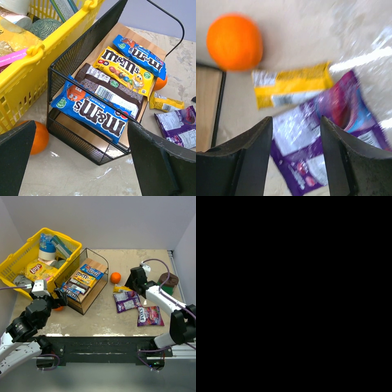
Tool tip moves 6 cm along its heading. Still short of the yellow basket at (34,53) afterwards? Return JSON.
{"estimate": true}
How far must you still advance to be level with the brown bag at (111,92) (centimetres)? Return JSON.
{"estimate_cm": 11.5}
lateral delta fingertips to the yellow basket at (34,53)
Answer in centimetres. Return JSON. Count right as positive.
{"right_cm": -6.1}
